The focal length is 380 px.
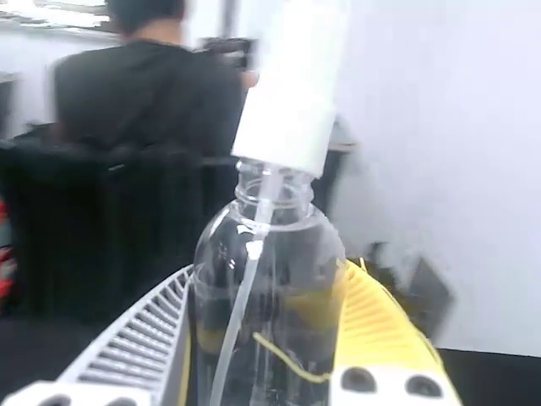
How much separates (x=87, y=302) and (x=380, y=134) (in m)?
1.381

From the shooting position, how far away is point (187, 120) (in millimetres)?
614

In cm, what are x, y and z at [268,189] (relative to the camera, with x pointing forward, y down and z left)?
(9.3, -0.2, -0.2)

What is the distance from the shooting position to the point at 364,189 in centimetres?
177.7

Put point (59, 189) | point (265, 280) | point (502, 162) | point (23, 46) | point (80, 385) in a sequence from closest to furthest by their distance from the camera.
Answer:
point (80, 385), point (265, 280), point (59, 189), point (502, 162), point (23, 46)

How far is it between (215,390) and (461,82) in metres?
1.344

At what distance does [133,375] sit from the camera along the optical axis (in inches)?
3.13

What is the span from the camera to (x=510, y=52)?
40.44 inches

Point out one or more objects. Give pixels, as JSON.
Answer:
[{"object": "clear bottle", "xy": [270, 280]}]

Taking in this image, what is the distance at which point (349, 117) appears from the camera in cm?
190.1

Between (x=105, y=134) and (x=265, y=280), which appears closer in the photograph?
(x=265, y=280)

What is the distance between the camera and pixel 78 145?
0.564m

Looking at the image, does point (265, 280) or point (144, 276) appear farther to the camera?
point (144, 276)

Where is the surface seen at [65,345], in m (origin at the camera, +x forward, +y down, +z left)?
(0.446, 0.171, 0.225)

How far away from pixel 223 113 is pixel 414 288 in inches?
42.16

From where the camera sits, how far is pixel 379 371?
0.250ft

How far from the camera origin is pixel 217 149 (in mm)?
627

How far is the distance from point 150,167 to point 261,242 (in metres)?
0.477
